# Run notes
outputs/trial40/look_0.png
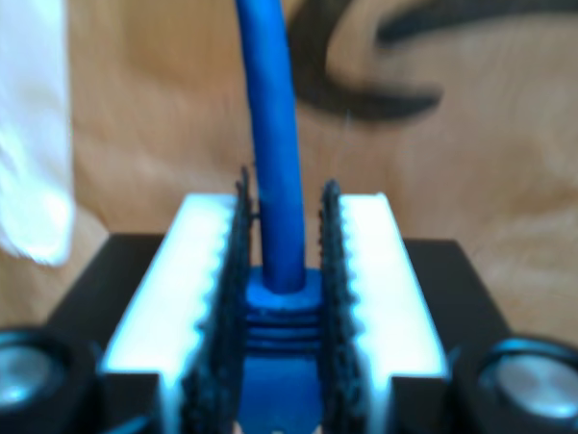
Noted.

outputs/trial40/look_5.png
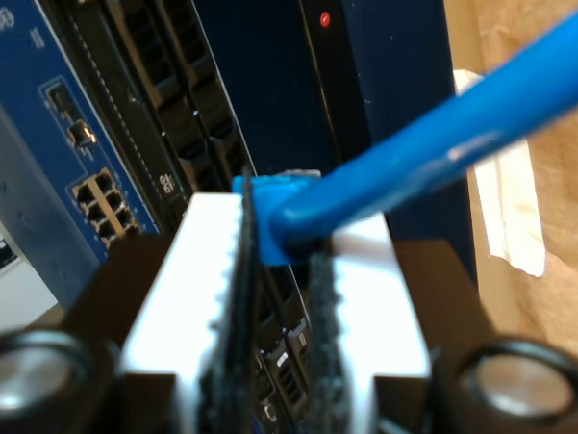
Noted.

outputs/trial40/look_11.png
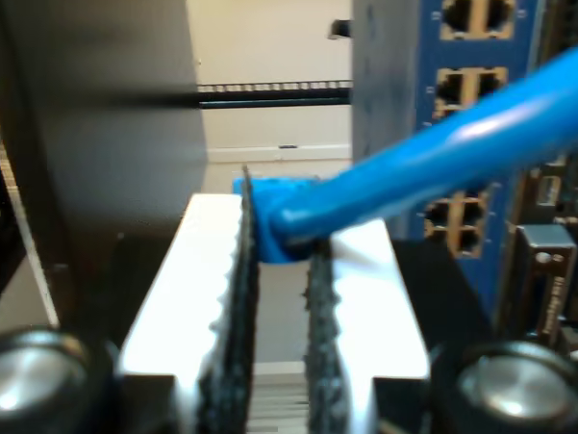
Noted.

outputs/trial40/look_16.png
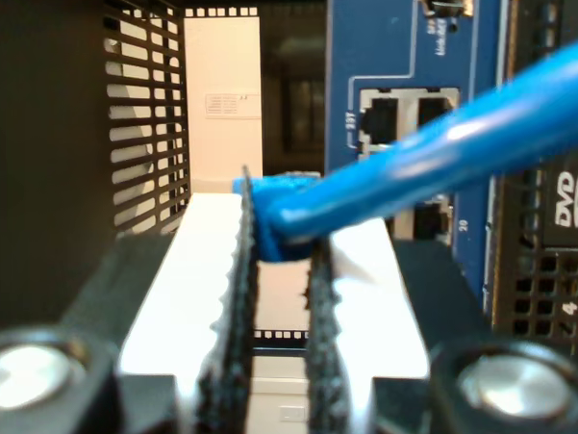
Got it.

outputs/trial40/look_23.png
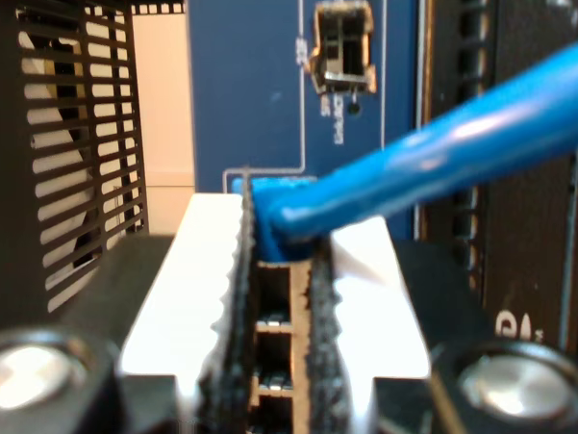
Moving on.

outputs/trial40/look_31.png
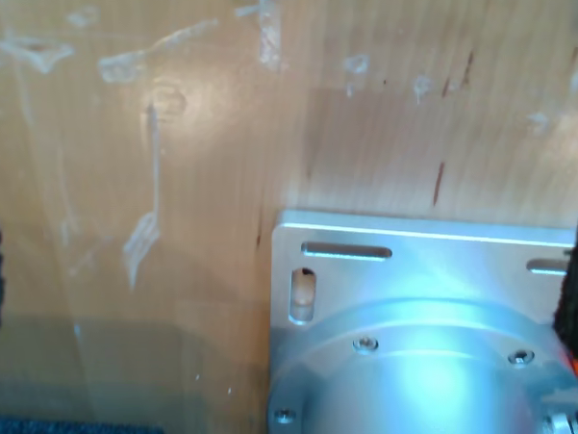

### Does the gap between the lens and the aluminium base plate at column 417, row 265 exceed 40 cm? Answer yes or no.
No.

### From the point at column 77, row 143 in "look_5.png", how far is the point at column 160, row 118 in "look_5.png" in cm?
I'd say 5.2 cm.

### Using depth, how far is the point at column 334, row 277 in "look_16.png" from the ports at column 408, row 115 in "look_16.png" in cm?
Approximately 9.1 cm.

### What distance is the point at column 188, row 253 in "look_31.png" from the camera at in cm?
22.4 cm.

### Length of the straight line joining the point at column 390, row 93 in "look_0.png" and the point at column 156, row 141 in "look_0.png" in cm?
~8.8 cm

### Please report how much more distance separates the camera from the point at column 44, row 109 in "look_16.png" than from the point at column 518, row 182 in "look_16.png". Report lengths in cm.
Around 15.9 cm, I think.

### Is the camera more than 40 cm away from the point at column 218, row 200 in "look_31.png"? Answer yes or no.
No.

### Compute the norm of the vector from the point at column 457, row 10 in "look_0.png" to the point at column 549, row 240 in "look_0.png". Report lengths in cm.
8.9 cm

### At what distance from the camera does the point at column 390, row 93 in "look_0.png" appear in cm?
Somewhere near 20.7 cm.

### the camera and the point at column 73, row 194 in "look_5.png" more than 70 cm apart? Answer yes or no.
No.

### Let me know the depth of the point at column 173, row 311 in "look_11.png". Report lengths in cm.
Somewhere near 7.6 cm.

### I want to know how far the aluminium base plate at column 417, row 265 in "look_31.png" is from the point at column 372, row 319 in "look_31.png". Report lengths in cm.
It's about 2.6 cm.

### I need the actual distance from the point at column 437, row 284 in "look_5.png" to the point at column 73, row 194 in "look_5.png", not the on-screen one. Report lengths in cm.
Around 31.7 cm.

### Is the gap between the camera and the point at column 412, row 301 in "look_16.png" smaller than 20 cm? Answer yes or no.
Yes.

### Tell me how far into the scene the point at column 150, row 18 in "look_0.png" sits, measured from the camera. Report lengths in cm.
20.2 cm.

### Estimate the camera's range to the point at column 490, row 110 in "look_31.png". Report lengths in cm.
17.8 cm from the camera.

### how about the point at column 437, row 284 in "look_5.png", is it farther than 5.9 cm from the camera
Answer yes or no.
Yes.

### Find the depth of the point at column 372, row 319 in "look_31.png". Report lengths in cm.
That's 21.5 cm.

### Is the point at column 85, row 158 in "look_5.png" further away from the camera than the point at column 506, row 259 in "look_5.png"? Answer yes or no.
No.

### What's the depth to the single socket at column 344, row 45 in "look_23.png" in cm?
Close to 11.2 cm.

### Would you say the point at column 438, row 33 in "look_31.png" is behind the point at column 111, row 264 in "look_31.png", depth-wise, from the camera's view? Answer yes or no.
No.

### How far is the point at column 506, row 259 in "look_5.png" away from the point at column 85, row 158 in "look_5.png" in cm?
The distance is about 31.9 cm.

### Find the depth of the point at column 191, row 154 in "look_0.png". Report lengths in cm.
22.1 cm.

